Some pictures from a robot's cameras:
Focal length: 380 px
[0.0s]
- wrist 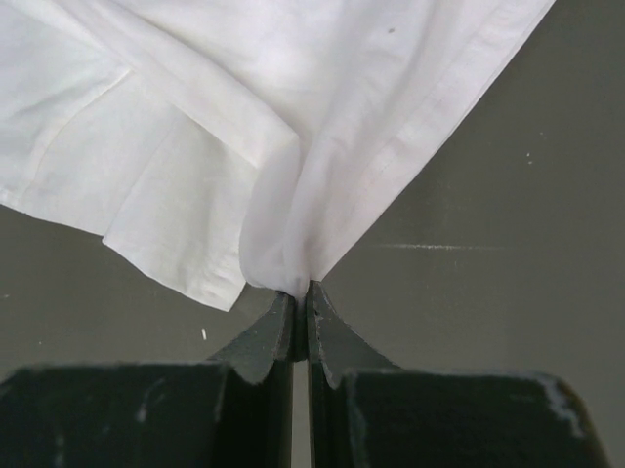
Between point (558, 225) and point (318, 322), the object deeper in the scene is point (558, 225).
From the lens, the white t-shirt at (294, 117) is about 235 millimetres away.
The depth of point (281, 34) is 233 millimetres.
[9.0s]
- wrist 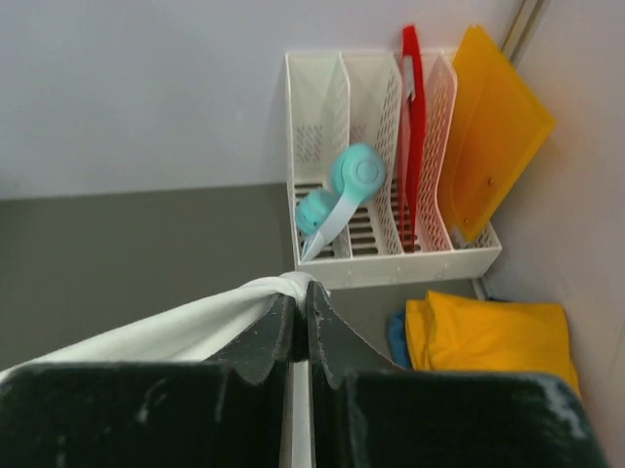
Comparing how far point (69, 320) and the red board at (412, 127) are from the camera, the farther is point (69, 320).
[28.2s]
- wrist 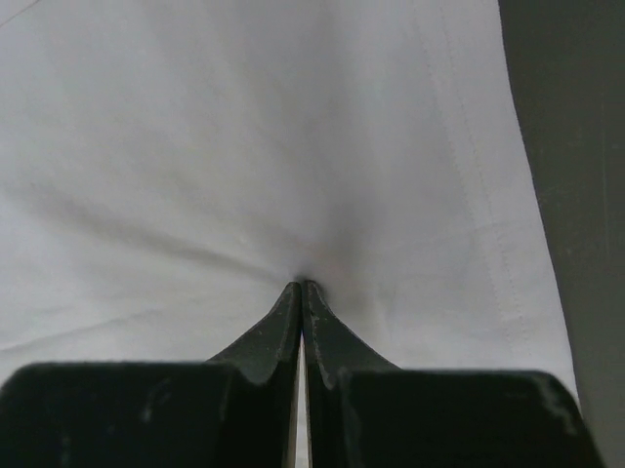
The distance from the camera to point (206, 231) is 148 millimetres.
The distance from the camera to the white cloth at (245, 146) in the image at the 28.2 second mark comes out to 132 millimetres.
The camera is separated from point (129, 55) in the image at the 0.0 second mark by 228 millimetres.
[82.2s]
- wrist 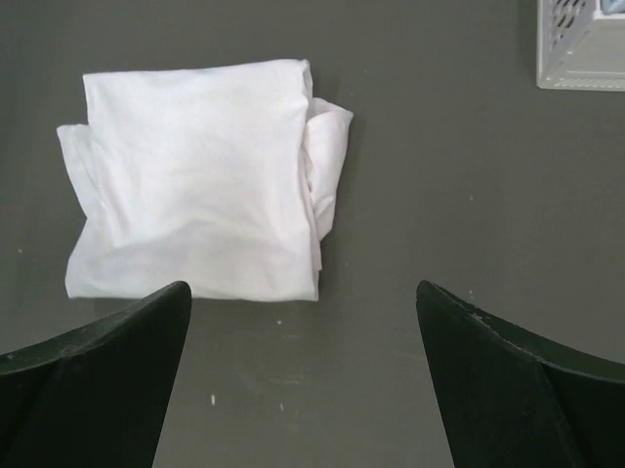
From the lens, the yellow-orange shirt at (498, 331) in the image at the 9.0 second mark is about 523 millimetres away.
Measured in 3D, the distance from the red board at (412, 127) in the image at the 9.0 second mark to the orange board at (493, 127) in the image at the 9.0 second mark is 144 millimetres.
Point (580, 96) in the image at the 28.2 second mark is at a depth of 111 millimetres.
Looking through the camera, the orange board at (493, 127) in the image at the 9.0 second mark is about 510 millimetres away.
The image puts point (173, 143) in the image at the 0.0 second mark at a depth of 239 millimetres.
